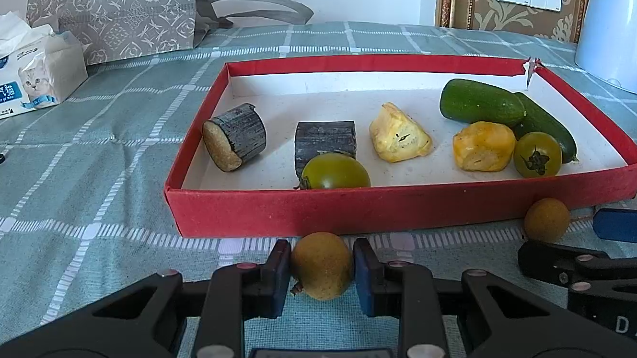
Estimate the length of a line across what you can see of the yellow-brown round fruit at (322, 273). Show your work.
True span ≈ 2.8 cm
Endpoints: (319, 232), (324, 300)
Span in pixels = sqrt((324 - 319)^2 + (300 - 232)^2) = 68 px
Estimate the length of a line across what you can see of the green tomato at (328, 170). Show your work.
True span ≈ 3.2 cm
Endpoints: (303, 170), (365, 170)
Span in pixels = 365 - 303 = 62 px
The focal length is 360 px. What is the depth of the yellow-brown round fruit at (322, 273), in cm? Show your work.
Distance from the camera = focal length * true span / span in pixels = 360 * 2.8 / 68 = 14.8 cm
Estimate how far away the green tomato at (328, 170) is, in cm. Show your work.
Distance from the camera = focal length * true span / span in pixels = 360 * 3.2 / 62 = 18.6 cm
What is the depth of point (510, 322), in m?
0.065
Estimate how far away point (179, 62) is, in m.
0.425
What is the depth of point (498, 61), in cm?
32.6
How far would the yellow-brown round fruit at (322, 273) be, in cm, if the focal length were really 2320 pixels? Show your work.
Distance from the camera = focal length * true span / span in pixels = 2320 * 2.8 / 68 = 95.5 cm
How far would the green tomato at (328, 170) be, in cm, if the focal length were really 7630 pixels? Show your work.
Distance from the camera = focal length * true span / span in pixels = 7630 * 3.2 / 62 = 393.8 cm
